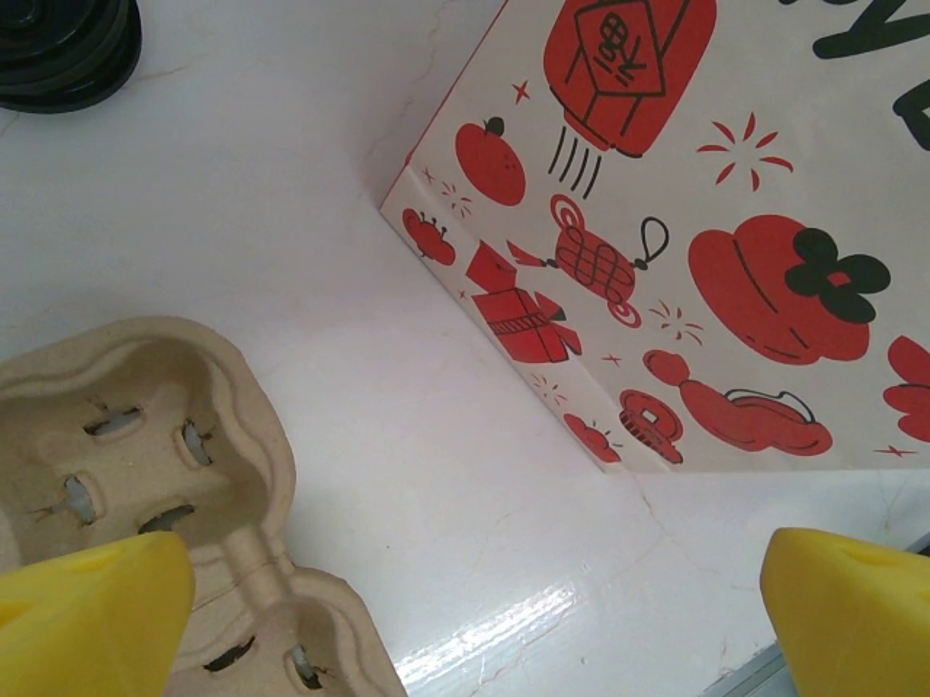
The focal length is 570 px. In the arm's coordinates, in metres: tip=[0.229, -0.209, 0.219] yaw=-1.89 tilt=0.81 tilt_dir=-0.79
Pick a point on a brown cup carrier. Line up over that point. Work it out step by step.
Brown cup carrier: at (140, 427)
Spot straight below the gripper: (293, 521)
Error right in the picture ≈ -0.068 m
Error up in the picture ≈ 0.040 m
Picture right, in the arm's axes = (cos(yaw), sin(yaw)) = (cos(-1.89), sin(-1.89)) = (-0.314, -0.949)
Picture up, in the arm's axes = (-sin(yaw), cos(yaw)) = (0.949, -0.314)
Move = error right · picture right + error up · picture up = -0.068 · (-0.314, -0.949) + 0.040 · (0.949, -0.314) = (0.059, 0.052) m
Goal = tip + move = (0.229, -0.209) + (0.059, 0.052) = (0.288, -0.157) m
Distance to move = √(0.059² + 0.052²) = 0.079 m
Lined up before the move (within 0.02 m)? 0.079 ≥ 0.02, so no
